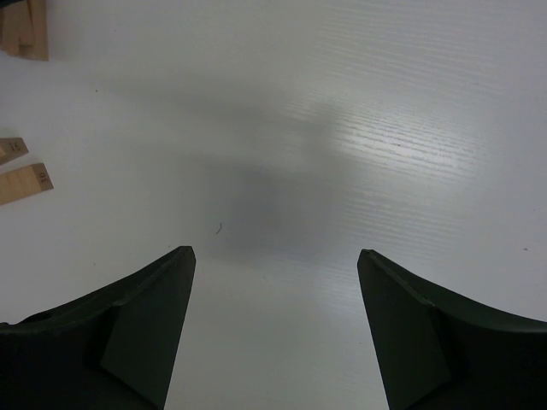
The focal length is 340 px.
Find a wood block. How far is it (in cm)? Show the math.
Position in the image: (27, 181)
Opposite edges: (18, 169), (26, 195)
Size in the image = sqrt((26 - 18)**2 + (195 - 169)**2) = 27 px
Real size ~ 2.3 cm
Distance = focal length * real size / size in the image = 340 * 2.3 / 27 = 29.0 cm
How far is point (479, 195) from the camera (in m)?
0.258
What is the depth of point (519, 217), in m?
0.258
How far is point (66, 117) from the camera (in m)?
0.287
